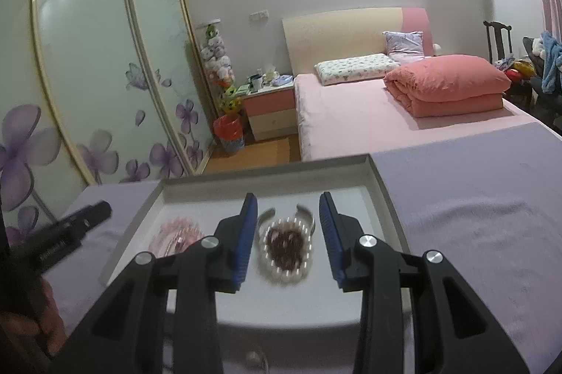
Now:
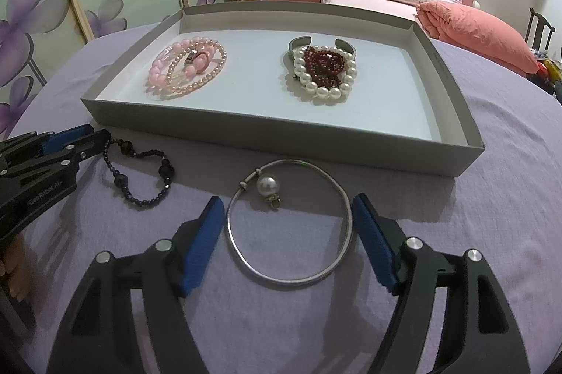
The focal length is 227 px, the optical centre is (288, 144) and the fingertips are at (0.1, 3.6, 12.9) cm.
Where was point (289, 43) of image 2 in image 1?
[257, 220]
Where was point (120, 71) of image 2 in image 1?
[124, 251]
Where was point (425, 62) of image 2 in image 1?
[381, 199]
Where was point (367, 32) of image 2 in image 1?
[327, 179]
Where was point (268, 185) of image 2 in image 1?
[253, 358]
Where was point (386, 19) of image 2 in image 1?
[342, 161]
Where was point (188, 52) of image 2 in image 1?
[176, 239]
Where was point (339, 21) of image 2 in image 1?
[299, 177]
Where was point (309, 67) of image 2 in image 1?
[273, 252]
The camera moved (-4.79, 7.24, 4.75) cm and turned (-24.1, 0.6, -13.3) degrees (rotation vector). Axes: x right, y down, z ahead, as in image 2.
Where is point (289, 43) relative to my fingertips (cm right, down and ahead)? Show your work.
Same point in image 1: (257, 220)
Lens distortion: too large to triangulate
Depth ≈ 21.4 cm
Right of the camera ≈ 0.1 cm
Down from the camera ≈ -10.2 cm
Offset = (right, down, depth) − fingertips = (0.1, -10.2, 21.4) − (0.1, 3.6, 12.9) = (0.0, -13.8, 8.5) cm
Would closing now pinch that exact spot? no
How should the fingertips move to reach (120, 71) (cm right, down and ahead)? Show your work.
Same point in image 1: (124, 251)
Lens distortion: too large to triangulate
Depth ≈ 19.2 cm
Right of the camera ≈ -18.7 cm
Down from the camera ≈ -8.1 cm
Offset = (right, down, depth) − fingertips = (-18.7, -8.1, 19.2) − (0.1, 3.6, 12.9) = (-18.8, -11.7, 6.3) cm
Would closing now pinch that exact spot? no
